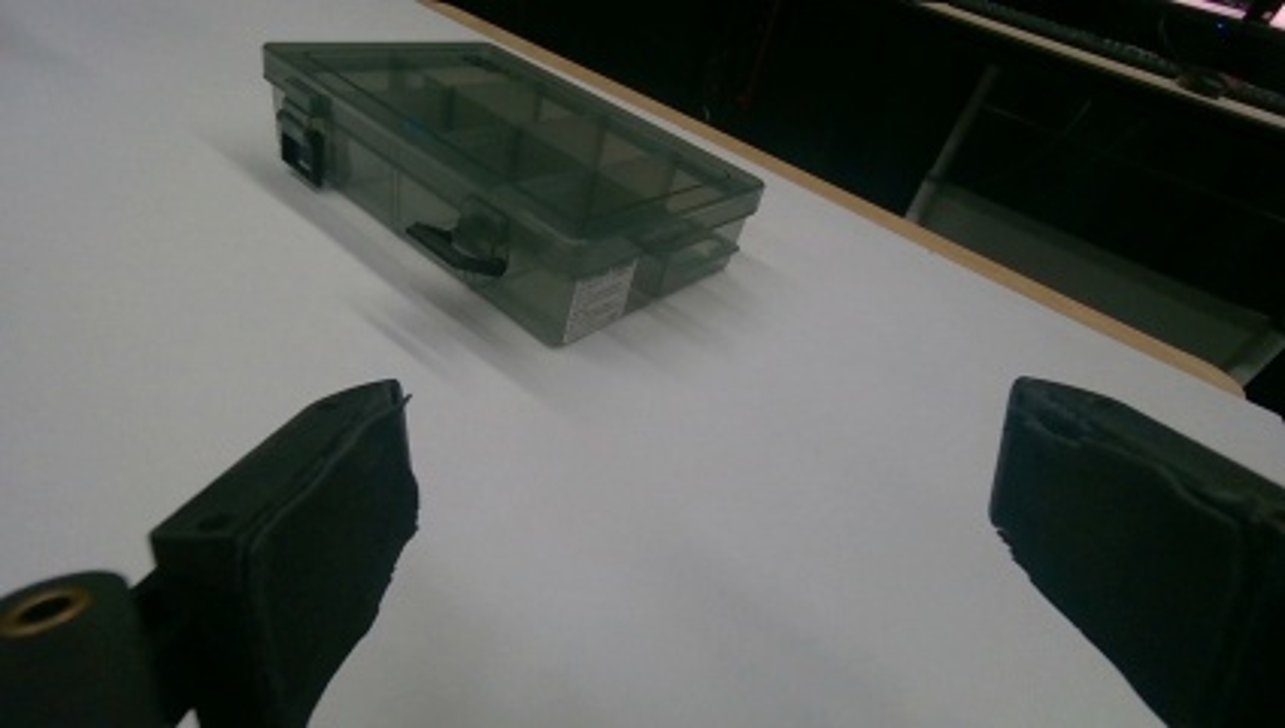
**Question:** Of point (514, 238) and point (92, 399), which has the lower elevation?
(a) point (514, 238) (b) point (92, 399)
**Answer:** (b)

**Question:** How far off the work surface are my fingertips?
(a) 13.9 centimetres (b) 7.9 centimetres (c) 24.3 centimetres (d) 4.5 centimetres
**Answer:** (b)

